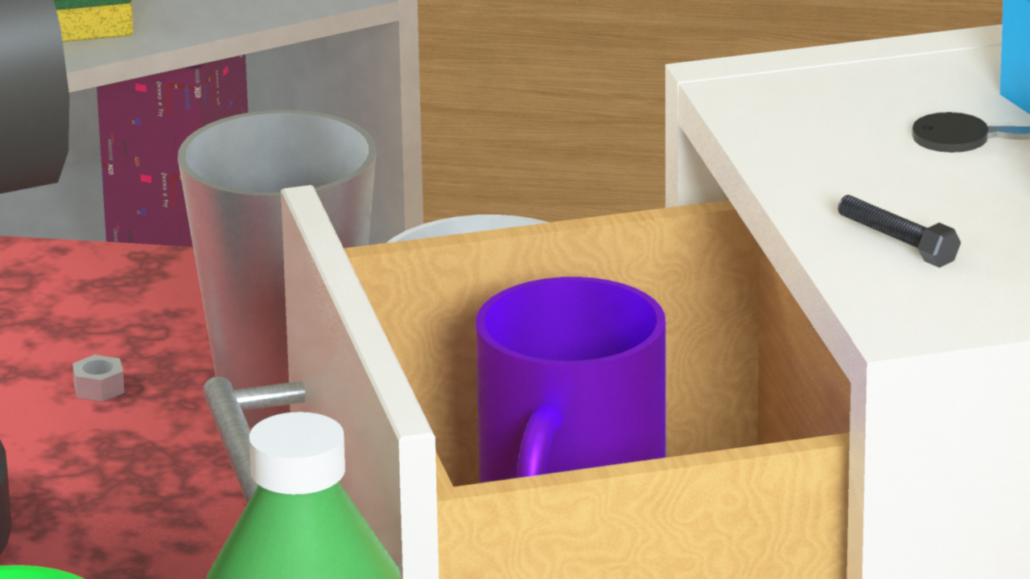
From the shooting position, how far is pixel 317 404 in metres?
1.660

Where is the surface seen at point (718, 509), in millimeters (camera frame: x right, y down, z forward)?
(69, 74, 1557)

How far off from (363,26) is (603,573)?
4.997ft

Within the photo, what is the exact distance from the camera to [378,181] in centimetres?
315.6

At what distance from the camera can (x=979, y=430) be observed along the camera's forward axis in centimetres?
153.6

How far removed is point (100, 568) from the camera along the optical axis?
5.742 feet

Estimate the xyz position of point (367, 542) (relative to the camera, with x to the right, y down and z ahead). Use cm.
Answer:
(-4.7, 8.1, 148.2)

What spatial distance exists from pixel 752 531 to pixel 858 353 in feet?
0.265

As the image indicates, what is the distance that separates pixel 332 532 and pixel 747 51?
2635mm

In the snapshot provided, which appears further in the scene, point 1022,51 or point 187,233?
point 187,233

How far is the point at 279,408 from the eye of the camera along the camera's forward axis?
1.837m

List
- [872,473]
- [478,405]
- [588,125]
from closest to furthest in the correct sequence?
[872,473]
[478,405]
[588,125]

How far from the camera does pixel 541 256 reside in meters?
1.707

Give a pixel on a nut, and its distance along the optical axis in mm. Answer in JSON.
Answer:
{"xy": [98, 378], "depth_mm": 1863}

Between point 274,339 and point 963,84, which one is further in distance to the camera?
point 274,339

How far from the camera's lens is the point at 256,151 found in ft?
6.078

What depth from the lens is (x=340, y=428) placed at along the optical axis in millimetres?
1474

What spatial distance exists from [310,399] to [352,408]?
0.279 feet
